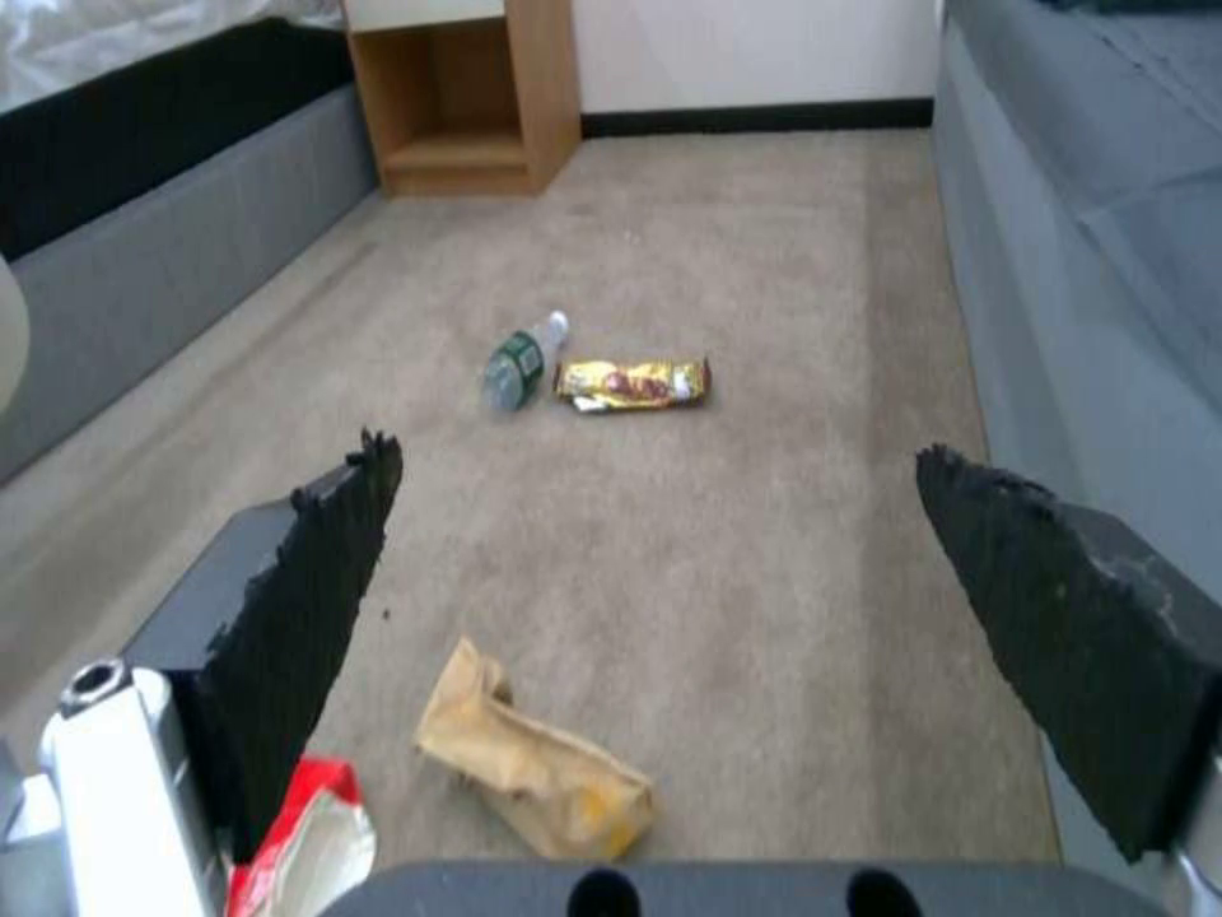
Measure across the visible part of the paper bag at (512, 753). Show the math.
True size ≈ 17.5 cm
Edge pixels: (431, 691), (631, 845)
Apparent size = √((631 − 431)² + (845 − 691)²) = 252 px
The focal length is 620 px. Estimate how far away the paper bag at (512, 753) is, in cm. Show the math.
Distance from the camera = focal length × true size / apparent size = 620 × 17.5 / 252 = 43.1 cm
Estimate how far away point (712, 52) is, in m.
1.43
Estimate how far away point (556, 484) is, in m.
0.73
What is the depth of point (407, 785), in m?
0.51
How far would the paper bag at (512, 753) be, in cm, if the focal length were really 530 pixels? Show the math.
Distance from the camera = focal length × true size / apparent size = 530 × 17.5 / 252 = 36.8 cm
